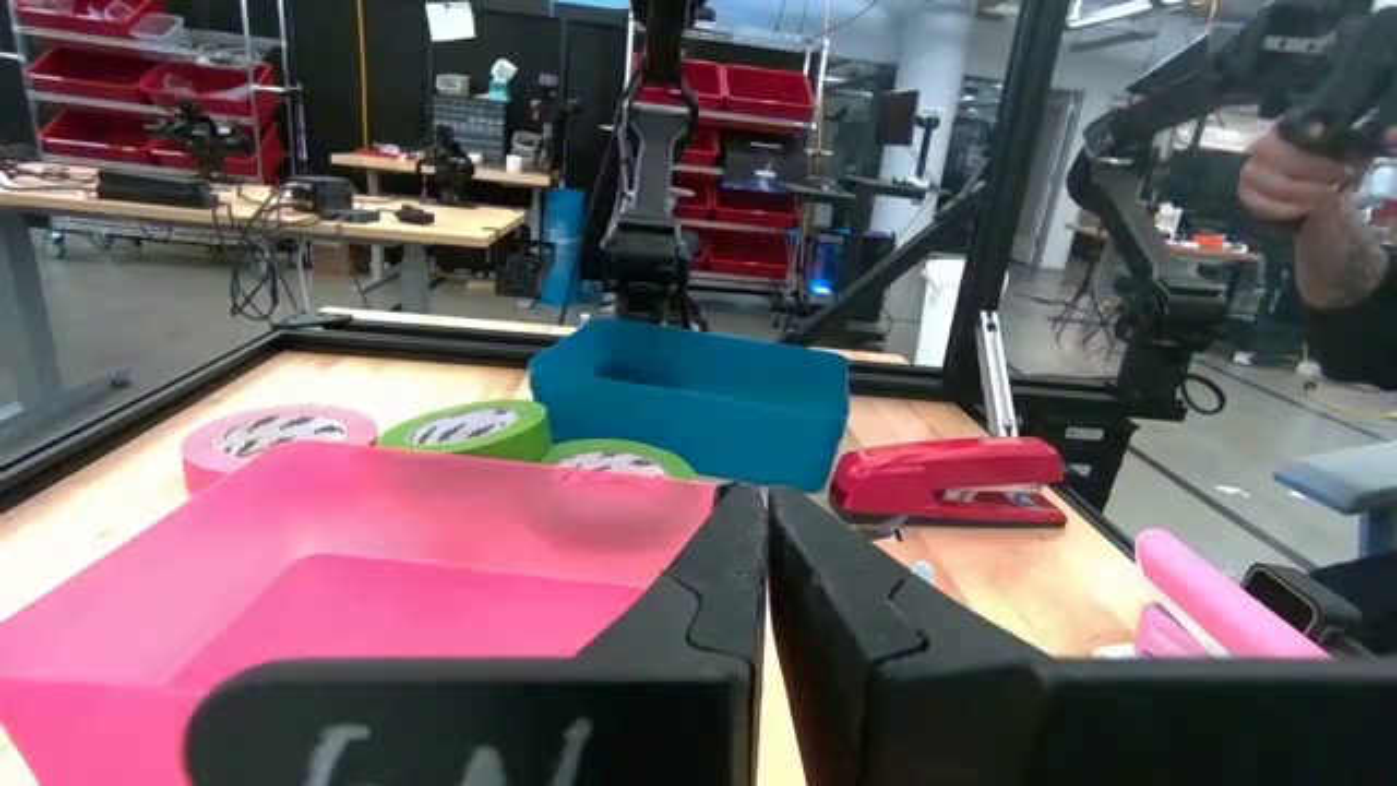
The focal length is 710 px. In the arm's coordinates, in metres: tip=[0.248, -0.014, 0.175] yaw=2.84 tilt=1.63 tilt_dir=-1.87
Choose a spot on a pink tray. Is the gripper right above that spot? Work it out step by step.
Pink tray: at (328, 590)
Spot straight below the gripper: below the image
Offset right in the image ≈ -0.190 m
Offset up in the image ≈ 0.227 m
Image right, in the arm's axes = (cos(yaw), sin(yaw)) = (cos(2.84), sin(2.84)) = (-0.955, 0.297)
Image up, in the arm's axes = (-sin(yaw), cos(yaw)) = (-0.297, -0.955)
Move = offset right × image right + offset up × image up = -0.190 × (-0.955, 0.297) + 0.227 × (-0.297, -0.955) = (0.114, -0.273) m
New position = tip + move = (0.248, -0.014) + (0.114, -0.273) = (0.362, -0.287) m
Distance to move = √(0.114² + (-0.273)²) = 0.296 m
Lined up (within 0.02 m)? 0.296 ≥ 0.02, so no
